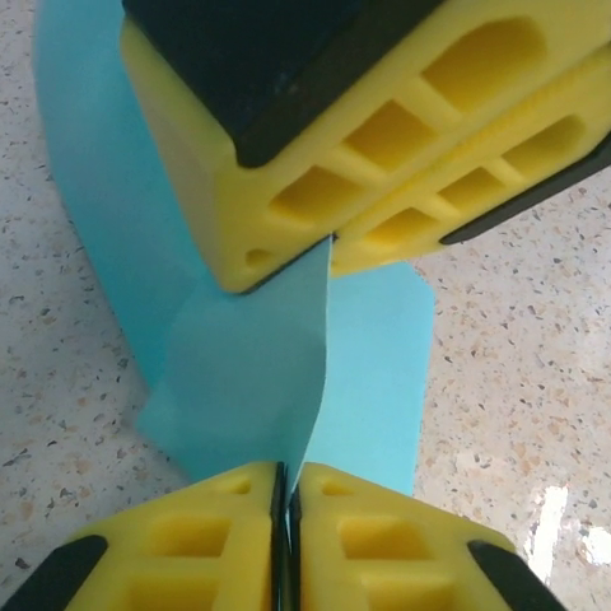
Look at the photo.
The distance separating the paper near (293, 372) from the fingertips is 2.4 cm.
